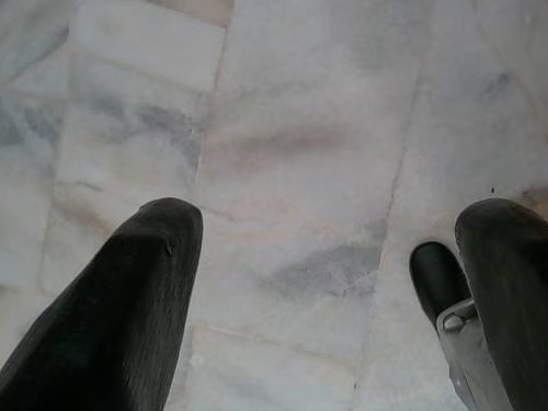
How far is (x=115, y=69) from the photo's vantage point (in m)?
0.798

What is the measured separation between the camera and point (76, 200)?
0.817m

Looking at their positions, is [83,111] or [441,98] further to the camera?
[83,111]

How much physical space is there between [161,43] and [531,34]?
0.585 m

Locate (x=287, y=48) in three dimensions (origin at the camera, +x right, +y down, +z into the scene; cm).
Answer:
(2.3, -25.1, 70.9)

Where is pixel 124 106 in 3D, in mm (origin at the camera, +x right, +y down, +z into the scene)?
(-259, -172, 791)

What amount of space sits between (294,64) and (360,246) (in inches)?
12.01

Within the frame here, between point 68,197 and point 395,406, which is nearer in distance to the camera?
point 395,406

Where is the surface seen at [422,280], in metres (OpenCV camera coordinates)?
(0.207, 0.104, 0.611)

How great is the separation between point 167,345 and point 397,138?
0.628m

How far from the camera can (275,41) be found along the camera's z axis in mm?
715

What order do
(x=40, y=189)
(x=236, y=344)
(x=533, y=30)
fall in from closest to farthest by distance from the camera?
(x=533, y=30) < (x=236, y=344) < (x=40, y=189)

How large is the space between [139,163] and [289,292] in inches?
13.26

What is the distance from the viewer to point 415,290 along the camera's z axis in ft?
2.130

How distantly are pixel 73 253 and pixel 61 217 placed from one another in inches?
2.75

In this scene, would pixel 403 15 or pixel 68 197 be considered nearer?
pixel 403 15

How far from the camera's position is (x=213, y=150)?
2.429 ft

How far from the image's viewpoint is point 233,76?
733mm

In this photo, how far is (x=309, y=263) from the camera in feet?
2.275

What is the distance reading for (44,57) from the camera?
2.792ft

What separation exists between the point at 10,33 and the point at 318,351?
0.823m

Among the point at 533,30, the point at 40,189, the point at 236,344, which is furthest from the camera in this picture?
the point at 40,189

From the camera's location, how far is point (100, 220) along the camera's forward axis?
80.0cm
